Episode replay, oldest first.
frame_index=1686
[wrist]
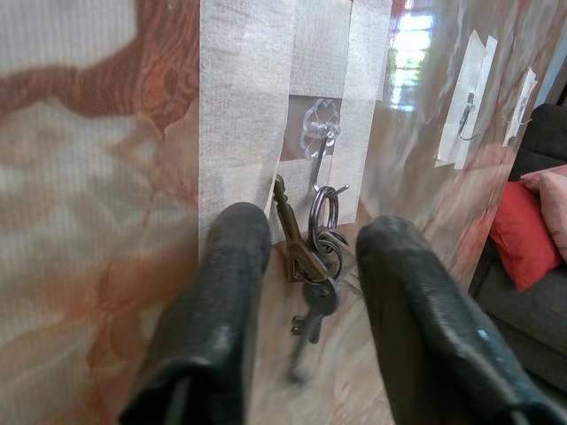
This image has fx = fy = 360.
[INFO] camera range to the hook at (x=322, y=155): 14.3 centimeters
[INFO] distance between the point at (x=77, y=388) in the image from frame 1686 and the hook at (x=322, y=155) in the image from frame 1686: 10.9 centimeters
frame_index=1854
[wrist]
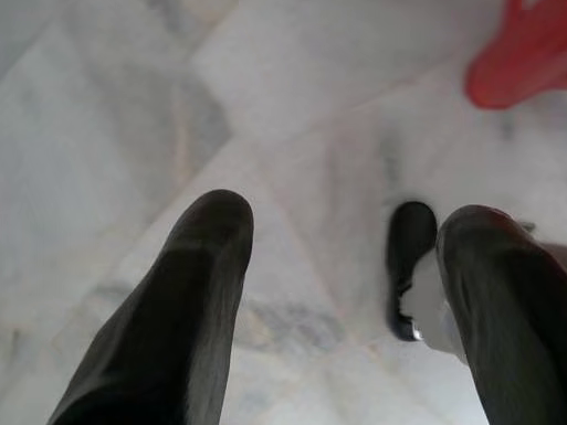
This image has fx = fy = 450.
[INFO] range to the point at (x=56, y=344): 74.3 centimeters
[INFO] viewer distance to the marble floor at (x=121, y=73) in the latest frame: 70.0 centimeters
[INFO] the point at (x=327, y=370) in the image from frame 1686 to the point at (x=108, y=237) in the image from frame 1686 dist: 18.1 centimeters
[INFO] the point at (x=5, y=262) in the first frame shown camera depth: 7.2 centimeters
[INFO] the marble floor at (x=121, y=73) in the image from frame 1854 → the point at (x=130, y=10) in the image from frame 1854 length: 9.7 centimeters
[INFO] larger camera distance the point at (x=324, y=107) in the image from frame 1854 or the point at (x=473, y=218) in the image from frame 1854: the point at (x=324, y=107) in the image from frame 1854
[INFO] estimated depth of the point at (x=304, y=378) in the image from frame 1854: 67.8 centimeters
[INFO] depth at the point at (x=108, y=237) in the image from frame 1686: 8.7 centimeters
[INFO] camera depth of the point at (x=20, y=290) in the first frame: 7.6 centimeters
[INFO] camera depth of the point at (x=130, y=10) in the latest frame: 69.5 centimeters
